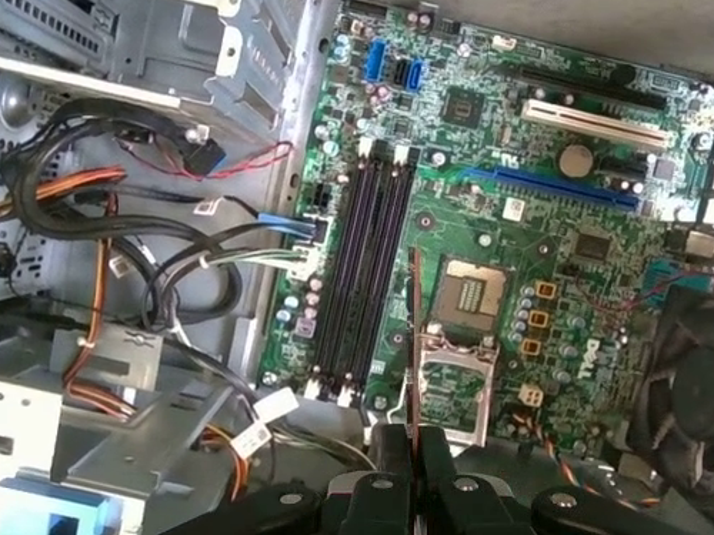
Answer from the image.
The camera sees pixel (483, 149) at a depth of 34.1 centimeters.
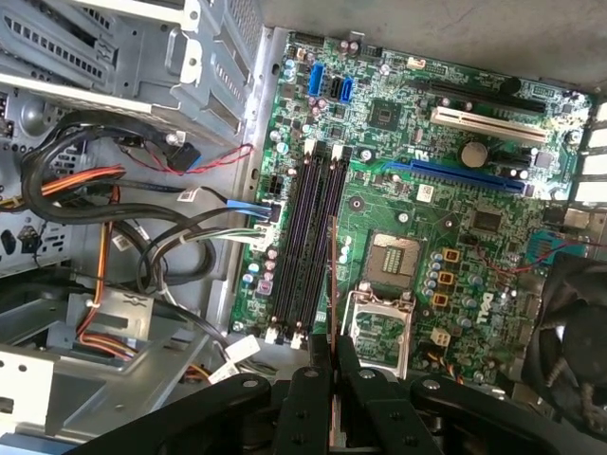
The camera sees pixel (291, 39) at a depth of 28.3 centimeters.
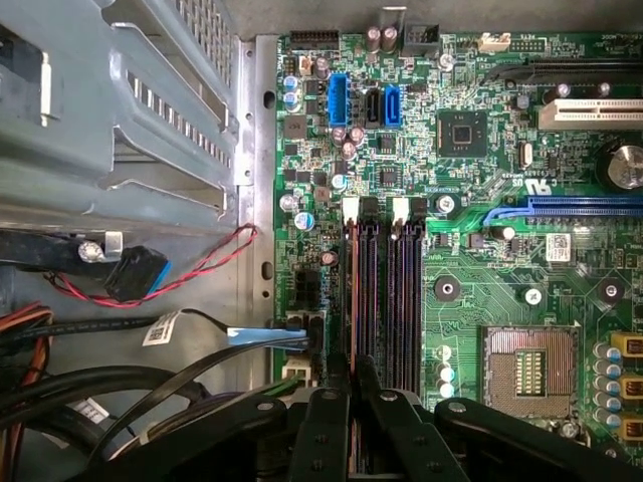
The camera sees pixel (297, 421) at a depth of 10.7 centimeters.
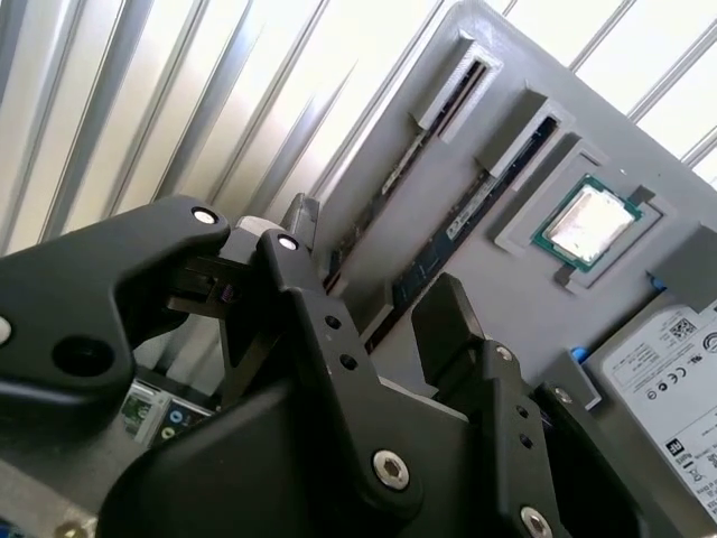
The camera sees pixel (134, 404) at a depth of 24.5 centimeters.
